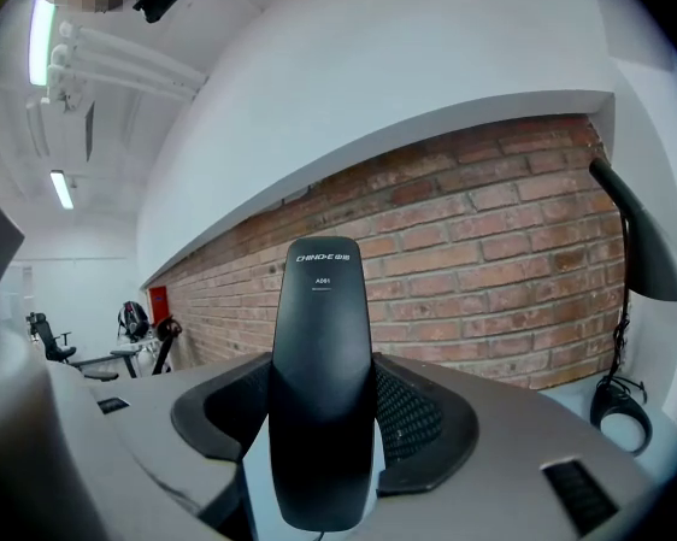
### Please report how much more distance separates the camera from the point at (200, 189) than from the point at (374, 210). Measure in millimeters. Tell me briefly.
219 mm.

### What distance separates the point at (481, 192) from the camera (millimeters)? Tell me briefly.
Roughly 343 mm.

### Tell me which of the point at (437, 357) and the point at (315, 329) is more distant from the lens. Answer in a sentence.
The point at (437, 357) is the farther one.

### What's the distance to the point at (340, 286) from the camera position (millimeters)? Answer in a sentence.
I'd estimate 110 mm.

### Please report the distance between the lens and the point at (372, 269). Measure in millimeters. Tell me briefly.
Roughly 484 mm from the viewpoint.

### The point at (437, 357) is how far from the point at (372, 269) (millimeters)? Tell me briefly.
About 287 mm, straight-line.

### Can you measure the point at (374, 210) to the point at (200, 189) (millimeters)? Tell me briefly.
Roughly 824 mm.

